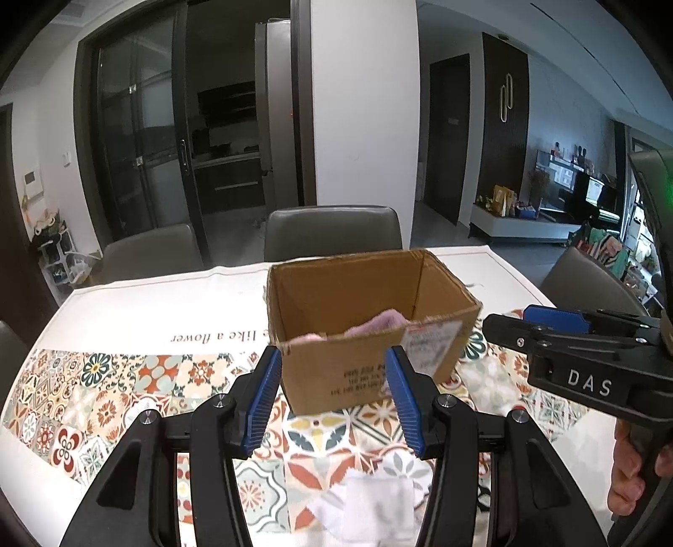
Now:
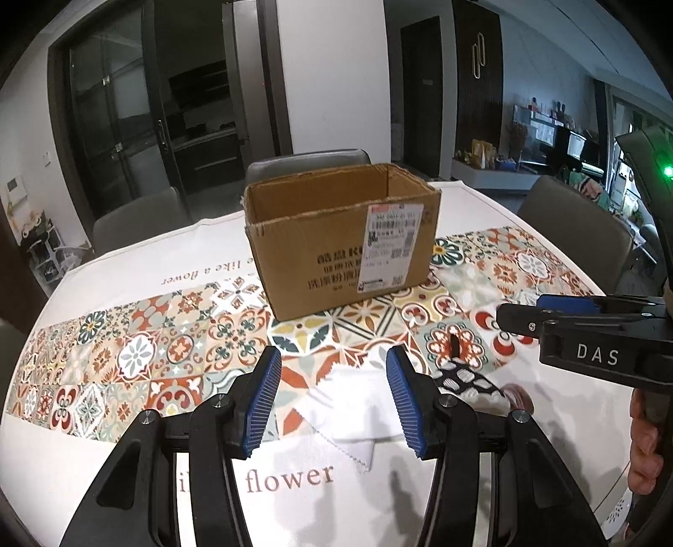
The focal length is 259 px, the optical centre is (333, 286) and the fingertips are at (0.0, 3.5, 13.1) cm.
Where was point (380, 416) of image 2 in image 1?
[390, 520]
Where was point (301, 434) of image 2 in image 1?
[312, 530]
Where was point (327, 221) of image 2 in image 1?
[359, 344]
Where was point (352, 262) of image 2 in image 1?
[379, 374]
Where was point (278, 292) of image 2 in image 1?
[298, 397]
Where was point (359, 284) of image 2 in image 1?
[382, 389]
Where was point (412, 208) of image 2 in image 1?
[449, 325]
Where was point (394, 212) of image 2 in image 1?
[431, 331]
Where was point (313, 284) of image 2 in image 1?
[335, 392]
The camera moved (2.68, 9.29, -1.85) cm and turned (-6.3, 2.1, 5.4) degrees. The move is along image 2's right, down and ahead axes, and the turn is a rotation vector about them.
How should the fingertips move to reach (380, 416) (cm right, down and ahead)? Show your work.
In image 1: (390, 520)
Lens distortion: too large to triangulate
Estimated depth ≈ 23.7 cm
Right of the camera ≈ 4.8 cm
Down from the camera ≈ 13.2 cm
From the fingertips = (right, down, depth) - fingertips = (4.8, 13.2, 23.7) - (0.0, 3.5, 13.1) = (4.8, 9.7, 10.6) cm
If I closed now, would that point be between the fingertips? no
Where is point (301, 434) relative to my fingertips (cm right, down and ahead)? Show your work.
In image 1: (312, 530)
Lens distortion: too large to triangulate
Estimated depth ≈ 23.1 cm
Right of the camera ≈ -3.3 cm
Down from the camera ≈ 15.0 cm
From the fingertips = (right, down, depth) - fingertips = (-3.3, 15.0, 23.1) - (0.0, 3.5, 13.1) = (-3.3, 11.5, 10.0) cm
If I closed now, would that point be between the fingertips? no
